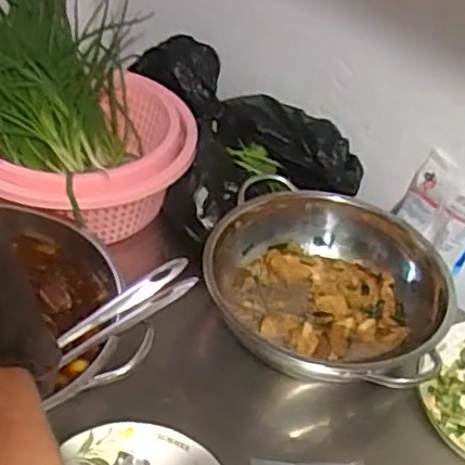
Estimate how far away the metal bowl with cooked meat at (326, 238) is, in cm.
76.0
